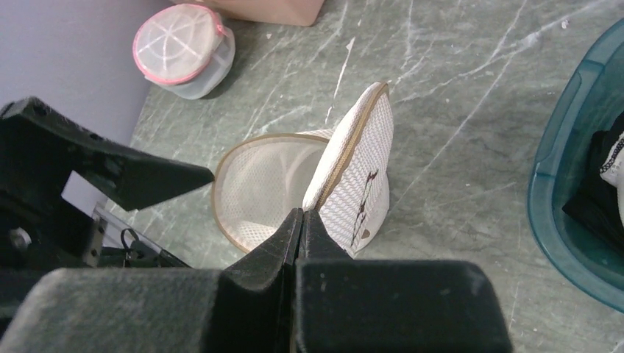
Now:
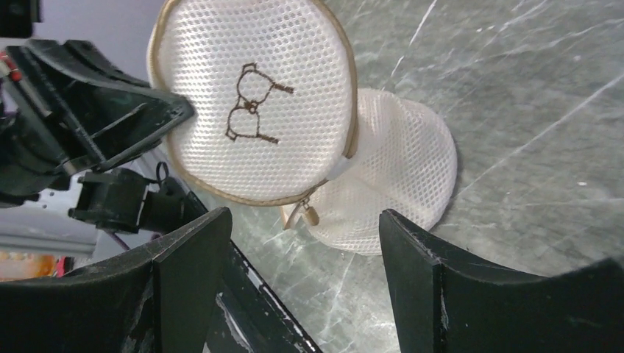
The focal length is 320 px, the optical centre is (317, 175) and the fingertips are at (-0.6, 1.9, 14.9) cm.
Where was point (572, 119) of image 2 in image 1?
[453, 142]
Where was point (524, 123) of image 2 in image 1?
[425, 148]
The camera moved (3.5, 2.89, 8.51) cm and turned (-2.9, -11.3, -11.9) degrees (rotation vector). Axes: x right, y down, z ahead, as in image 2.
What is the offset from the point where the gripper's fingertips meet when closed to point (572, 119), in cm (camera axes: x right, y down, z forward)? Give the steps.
Same point in image 1: (453, 142)
Lens distortion: small
With the camera's turn undone = (453, 142) rotated by (2.9, 11.3, 11.9) degrees = (542, 160)
Parallax in y = 160 - 119 = 41 px
Pixels from centre = 160 - 175 = -15 px
Depth = (focal length * move down - pixels from centre * move ahead) / parallax = (320 * 2.89 - (-15) * 8.51) / 41 = (924.8 - (-127.65)) / 41 = 1052.45 / 41 = 25.7 cm
Right of the camera: about 20.8 cm
Down from the camera: about -4.5 cm
Offset = (right, down, depth) - fingertips = (20.8, -4.5, 25.7) - (-0.6, 1.9, 14.9) = (21.4, -6.4, 10.8) cm
Would the fingertips close on that exact spot? no
